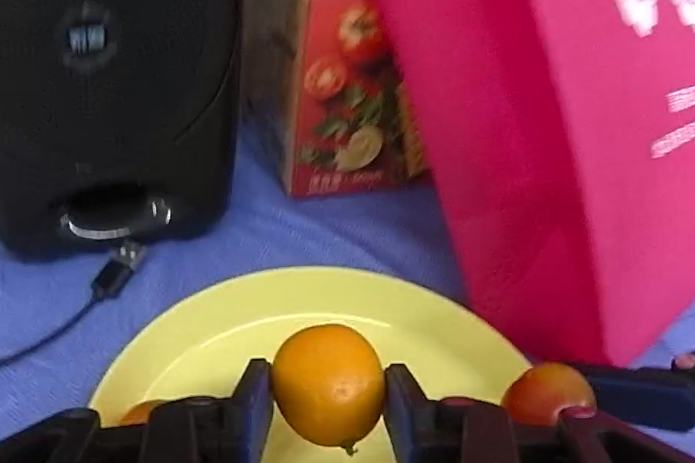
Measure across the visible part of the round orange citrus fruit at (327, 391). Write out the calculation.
Actual span: about 3.1 cm
Opposite edges: (327, 324), (327, 447)
Span in pixels = 447 - 324 = 123 px
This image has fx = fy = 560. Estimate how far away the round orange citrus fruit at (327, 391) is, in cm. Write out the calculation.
Distance = focal length * actual span / span in pixels = 560 * 3.1 / 123 = 14.1 cm
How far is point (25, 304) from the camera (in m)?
0.24
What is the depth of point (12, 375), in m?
0.21
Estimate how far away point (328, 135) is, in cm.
29.7
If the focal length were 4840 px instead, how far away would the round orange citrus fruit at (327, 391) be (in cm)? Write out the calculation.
Distance = focal length * actual span / span in pixels = 4840 * 3.1 / 123 = 122.0 cm
